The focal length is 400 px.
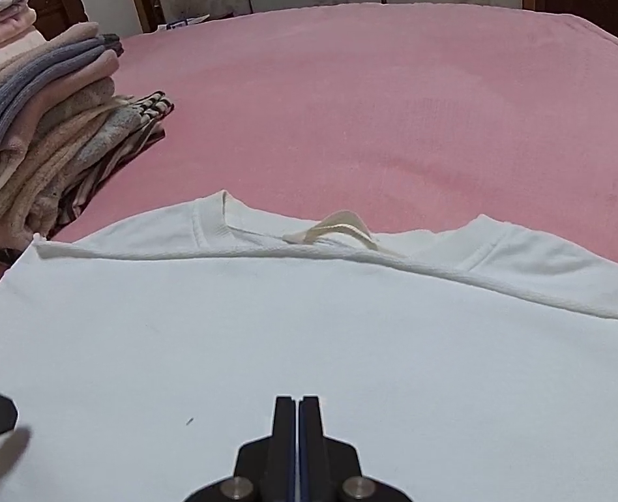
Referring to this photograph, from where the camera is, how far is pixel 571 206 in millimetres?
231

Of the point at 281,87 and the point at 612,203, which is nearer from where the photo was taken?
the point at 612,203

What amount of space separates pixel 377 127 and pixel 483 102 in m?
0.134

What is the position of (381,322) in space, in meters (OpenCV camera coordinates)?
(0.034, 0.033, 0.181)

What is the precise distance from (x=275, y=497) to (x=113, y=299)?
7.39 inches

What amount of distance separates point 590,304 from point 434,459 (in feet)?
0.392

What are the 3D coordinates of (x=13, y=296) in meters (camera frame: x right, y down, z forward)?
(-0.224, 0.026, 0.242)

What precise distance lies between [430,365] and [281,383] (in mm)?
65

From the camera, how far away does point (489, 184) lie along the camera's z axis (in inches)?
10.22

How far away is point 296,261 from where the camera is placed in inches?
8.52

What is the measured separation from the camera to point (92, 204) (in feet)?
1.174

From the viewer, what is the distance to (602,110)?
1.158 ft

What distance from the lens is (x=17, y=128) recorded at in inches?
10.52

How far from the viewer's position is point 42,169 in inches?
12.23

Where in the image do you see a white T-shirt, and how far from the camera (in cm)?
[335, 376], 16.4 cm

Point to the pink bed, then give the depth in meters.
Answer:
[426, 115], 0.358 meters

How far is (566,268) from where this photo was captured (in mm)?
189

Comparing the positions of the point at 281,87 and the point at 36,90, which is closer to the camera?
the point at 36,90

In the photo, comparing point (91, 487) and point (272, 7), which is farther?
point (272, 7)
